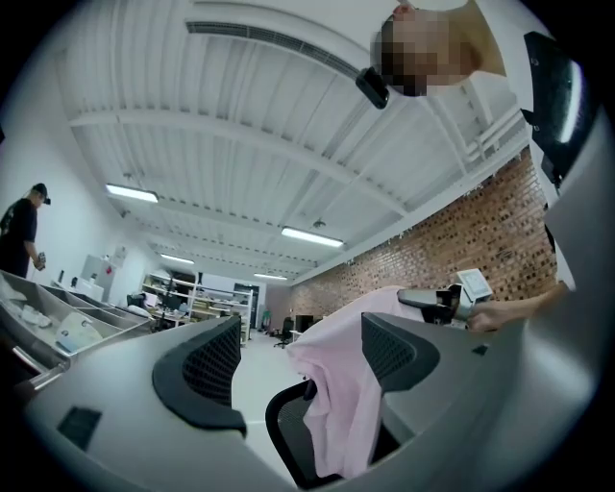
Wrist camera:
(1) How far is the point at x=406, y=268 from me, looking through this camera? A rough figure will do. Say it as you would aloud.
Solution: Two hundred two centimetres
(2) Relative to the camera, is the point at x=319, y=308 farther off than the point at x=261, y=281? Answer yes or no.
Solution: No
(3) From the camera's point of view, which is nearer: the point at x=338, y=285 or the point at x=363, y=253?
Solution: The point at x=363, y=253
